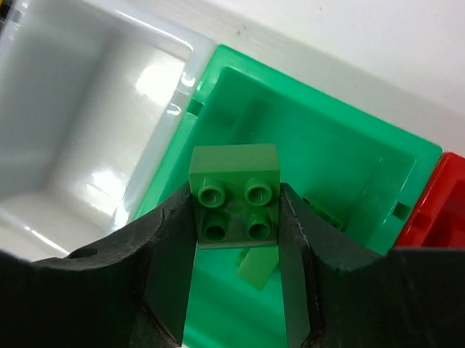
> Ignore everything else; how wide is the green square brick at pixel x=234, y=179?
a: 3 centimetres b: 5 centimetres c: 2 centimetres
a: 3 centimetres
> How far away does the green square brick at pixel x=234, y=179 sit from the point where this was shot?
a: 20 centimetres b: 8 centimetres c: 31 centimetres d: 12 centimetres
d: 12 centimetres
